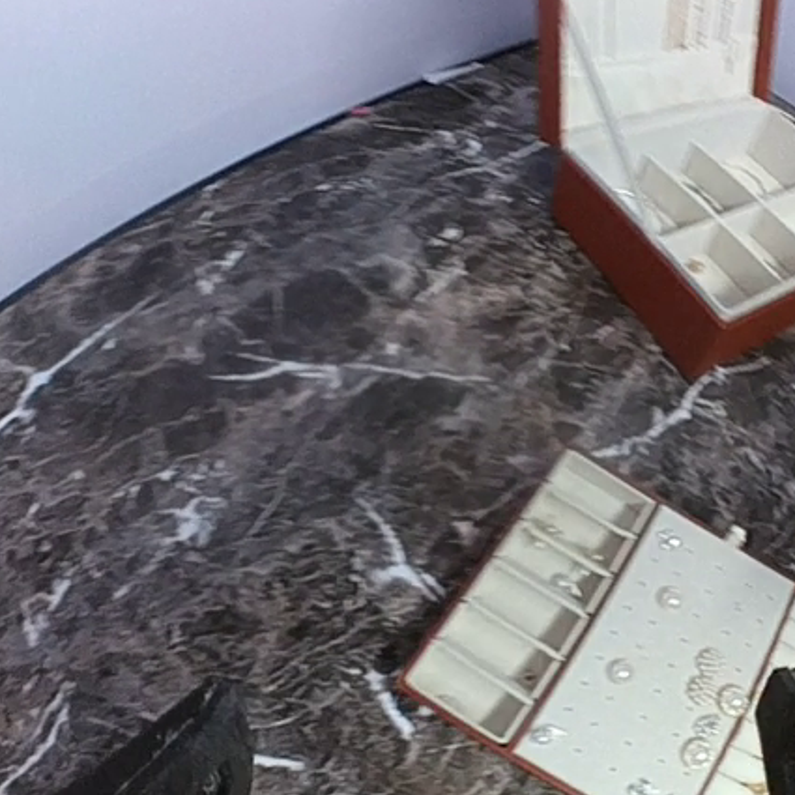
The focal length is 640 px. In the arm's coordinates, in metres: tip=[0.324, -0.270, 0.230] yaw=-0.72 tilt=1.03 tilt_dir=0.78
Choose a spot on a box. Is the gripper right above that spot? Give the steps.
Box: pixel (607, 651)
Going straight down, the gripper lands at: (453, 751)
Error right in the image ≈ 0.071 m
Error up in the image ≈ 0.045 m
Image right, in the arm's axes = (cos(yaw), sin(yaw)) = (cos(-0.72), sin(-0.72)) = (0.752, -0.659)
Image up, in the arm's axes = (-sin(yaw), cos(yaw)) = (0.659, 0.752)
Move = error right × image right + error up × image up = 0.071 × (0.752, -0.659) + 0.045 × (0.659, 0.752) = (0.083, -0.013) m
New position = tip + move = (0.324, -0.270) + (0.083, -0.013) = (0.407, -0.283) m
Length of the move = √(0.083² + (-0.013)²) = 0.084 m
Lined up (within 0.02 m)? 0.084 ≥ 0.02, so no
